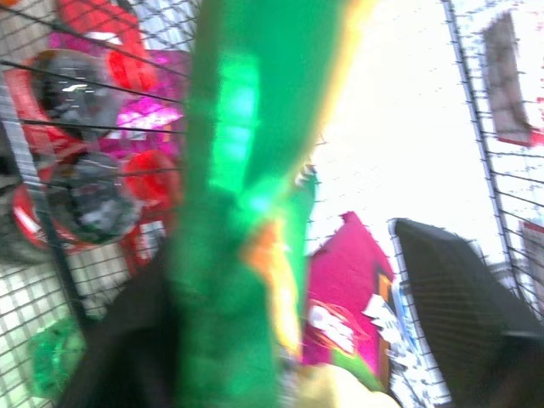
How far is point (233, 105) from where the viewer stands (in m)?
0.060

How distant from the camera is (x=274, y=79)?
6.1 cm

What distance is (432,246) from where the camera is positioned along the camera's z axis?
0.081 m

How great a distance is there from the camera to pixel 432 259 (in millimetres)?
80

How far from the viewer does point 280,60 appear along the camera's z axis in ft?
0.199

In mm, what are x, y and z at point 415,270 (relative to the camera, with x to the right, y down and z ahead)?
(39, 18, 88)

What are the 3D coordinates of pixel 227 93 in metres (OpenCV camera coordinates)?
(-0.007, -0.019, 0.059)

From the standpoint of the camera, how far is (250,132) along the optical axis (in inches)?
2.41

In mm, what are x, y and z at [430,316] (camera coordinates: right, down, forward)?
(39, 28, 80)

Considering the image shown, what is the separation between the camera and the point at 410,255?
0.091 m

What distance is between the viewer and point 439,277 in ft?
0.250

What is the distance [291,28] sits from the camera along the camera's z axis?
58mm
